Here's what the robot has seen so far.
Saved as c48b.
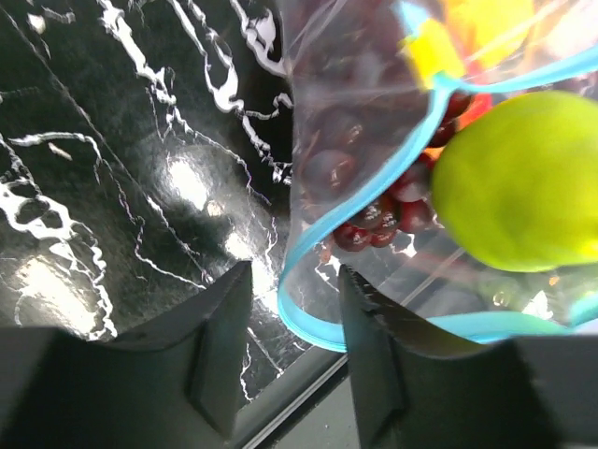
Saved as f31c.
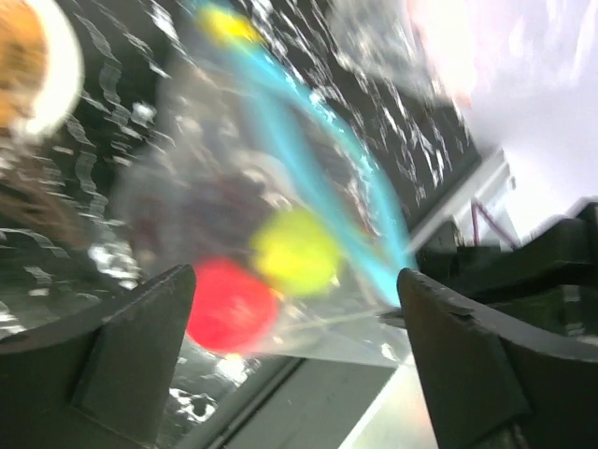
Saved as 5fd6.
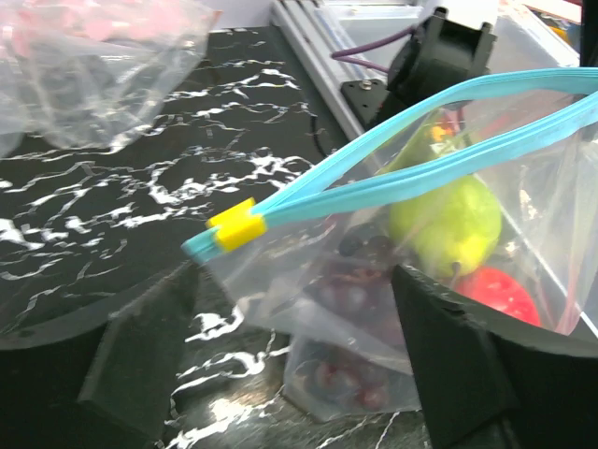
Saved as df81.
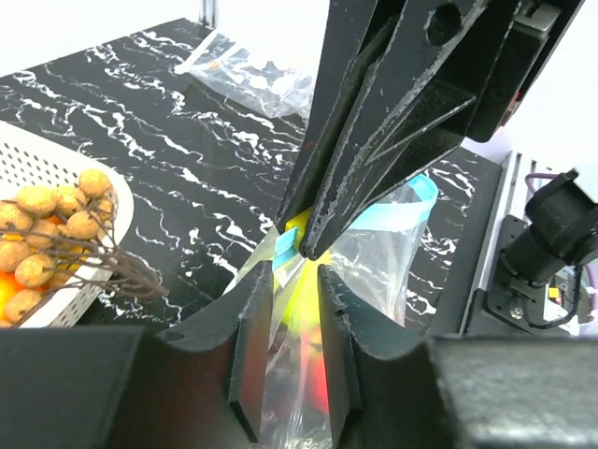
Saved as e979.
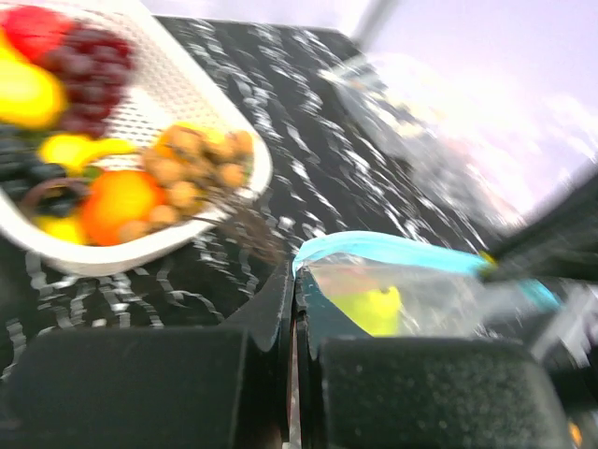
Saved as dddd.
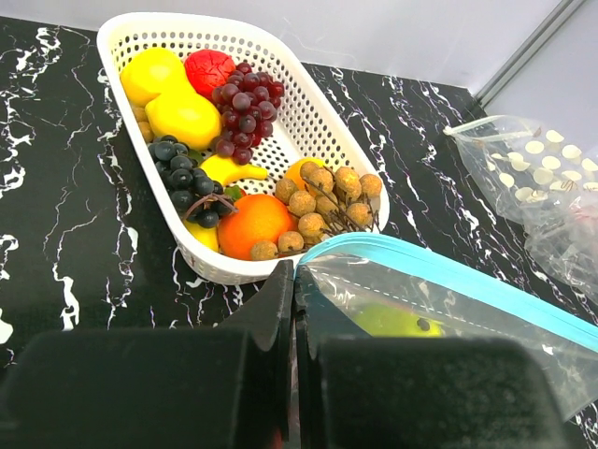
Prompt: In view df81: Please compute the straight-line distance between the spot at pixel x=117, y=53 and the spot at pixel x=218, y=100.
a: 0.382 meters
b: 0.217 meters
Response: b

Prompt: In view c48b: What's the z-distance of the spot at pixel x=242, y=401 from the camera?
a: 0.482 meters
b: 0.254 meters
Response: b

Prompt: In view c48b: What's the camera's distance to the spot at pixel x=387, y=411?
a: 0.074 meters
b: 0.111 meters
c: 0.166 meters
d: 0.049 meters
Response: a

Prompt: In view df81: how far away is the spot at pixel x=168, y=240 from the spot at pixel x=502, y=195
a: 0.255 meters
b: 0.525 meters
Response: b

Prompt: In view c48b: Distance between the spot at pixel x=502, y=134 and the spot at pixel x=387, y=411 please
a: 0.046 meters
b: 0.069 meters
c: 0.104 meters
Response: c

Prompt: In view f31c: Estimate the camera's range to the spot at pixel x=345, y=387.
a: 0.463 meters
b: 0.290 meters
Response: a

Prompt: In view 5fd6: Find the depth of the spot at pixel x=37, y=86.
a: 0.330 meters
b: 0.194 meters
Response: a

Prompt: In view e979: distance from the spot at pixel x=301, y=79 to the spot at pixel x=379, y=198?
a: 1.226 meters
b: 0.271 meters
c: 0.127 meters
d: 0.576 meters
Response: b

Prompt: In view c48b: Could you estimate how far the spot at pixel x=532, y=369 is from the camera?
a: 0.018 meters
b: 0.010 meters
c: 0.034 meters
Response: c

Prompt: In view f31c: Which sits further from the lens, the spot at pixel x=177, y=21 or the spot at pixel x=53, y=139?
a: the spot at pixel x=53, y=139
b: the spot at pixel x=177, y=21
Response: b

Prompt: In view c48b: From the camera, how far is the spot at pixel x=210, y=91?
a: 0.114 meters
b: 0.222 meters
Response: b

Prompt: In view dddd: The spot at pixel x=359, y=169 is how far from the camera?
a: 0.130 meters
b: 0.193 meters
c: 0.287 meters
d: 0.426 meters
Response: d

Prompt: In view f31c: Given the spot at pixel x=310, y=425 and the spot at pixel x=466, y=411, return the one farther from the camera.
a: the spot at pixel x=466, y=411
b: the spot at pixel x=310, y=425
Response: b

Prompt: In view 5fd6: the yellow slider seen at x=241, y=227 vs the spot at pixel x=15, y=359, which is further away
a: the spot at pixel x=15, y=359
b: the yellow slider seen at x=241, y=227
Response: b

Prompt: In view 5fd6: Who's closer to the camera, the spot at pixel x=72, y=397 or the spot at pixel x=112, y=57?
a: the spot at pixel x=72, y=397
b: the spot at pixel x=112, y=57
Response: a

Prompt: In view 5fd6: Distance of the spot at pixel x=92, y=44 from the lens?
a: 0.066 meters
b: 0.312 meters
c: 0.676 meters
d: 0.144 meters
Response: b

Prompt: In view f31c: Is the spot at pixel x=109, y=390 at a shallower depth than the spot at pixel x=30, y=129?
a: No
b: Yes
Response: b

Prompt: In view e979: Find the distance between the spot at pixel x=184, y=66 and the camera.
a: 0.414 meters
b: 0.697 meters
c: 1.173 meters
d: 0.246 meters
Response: a

